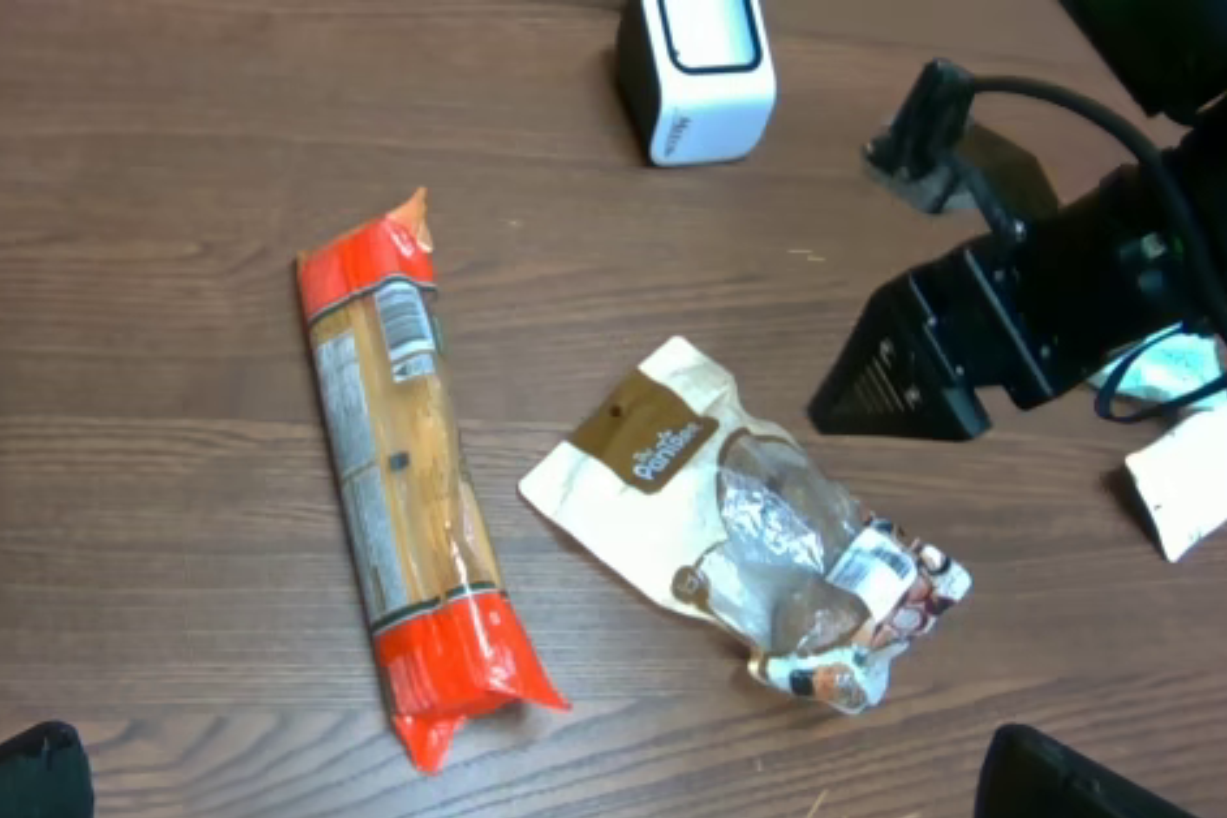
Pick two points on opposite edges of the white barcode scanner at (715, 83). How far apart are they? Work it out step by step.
True size: about 10.7 cm
Endpoints: (621, 83), (775, 83)
Size in the image = 775 - 621 = 154 px
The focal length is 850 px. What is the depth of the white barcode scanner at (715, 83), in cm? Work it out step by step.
Depth = focal length * true size / size in the image = 850 * 10.7 / 154 = 59.1 cm
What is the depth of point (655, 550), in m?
0.477
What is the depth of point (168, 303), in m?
0.493
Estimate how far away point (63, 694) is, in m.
0.400
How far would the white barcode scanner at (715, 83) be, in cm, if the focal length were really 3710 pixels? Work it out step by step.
Depth = focal length * true size / size in the image = 3710 * 10.7 / 154 = 257.8 cm
